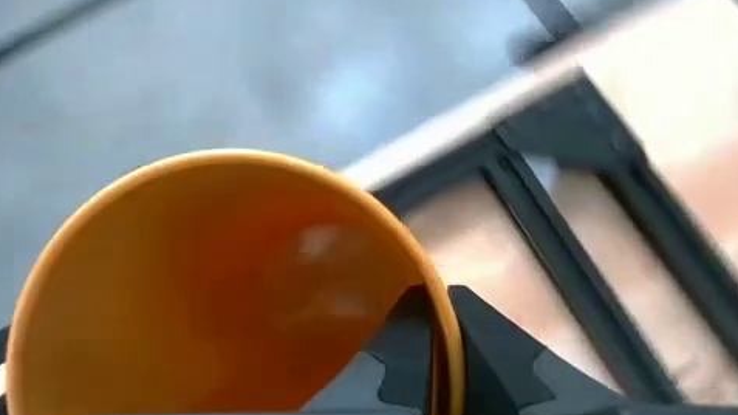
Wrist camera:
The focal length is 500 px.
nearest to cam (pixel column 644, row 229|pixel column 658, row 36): pixel column 644, row 229
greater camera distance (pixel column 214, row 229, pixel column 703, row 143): pixel column 703, row 143
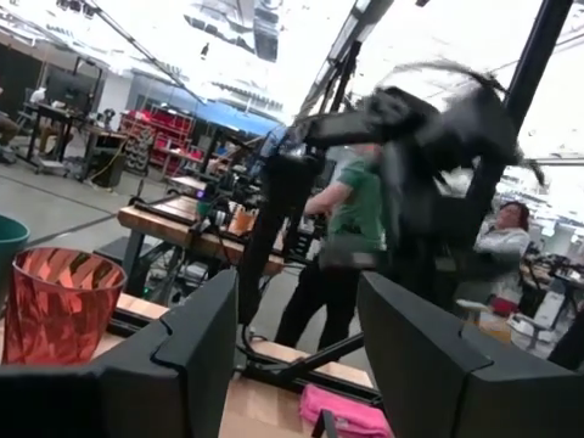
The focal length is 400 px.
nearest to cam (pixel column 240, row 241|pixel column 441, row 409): pixel column 441, row 409
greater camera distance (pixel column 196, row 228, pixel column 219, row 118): pixel column 219, row 118
